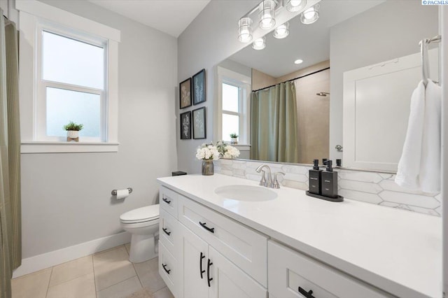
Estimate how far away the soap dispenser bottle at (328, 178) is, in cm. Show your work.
Edge pixels: (329, 159), (329, 197)
Real size ≈ 19.0 cm
Size in the image = 197 − 159 = 38 px
Focal length ≈ 180 px
Distance from the camera = focal length × real size ÷ size in the image = 180 × 19.0 ÷ 38 = 90.0 cm
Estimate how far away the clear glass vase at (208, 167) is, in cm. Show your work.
Edge pixels: (208, 159), (208, 175)
Real size ≈ 15.7 cm
Size in the image = 175 − 159 = 16 px
Distance from the camera = focal length × real size ÷ size in the image = 180 × 15.7 ÷ 16 = 176.6 cm
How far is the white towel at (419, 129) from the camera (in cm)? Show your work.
Edge pixels: (437, 83), (416, 190)
Real size ≈ 31.3 cm
Size in the image = √((437 − 416)² + (190 − 83)²) = 109 px
Distance from the camera = focal length × real size ÷ size in the image = 180 × 31.3 ÷ 109 = 51.7 cm
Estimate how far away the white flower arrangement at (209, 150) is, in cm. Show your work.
Edge pixels: (196, 153), (219, 153)
Real size ≈ 22.1 cm
Size in the image = 219 − 196 = 23 px
Distance from the camera = focal length × real size ÷ size in the image = 180 × 22.1 ÷ 23 = 173.0 cm
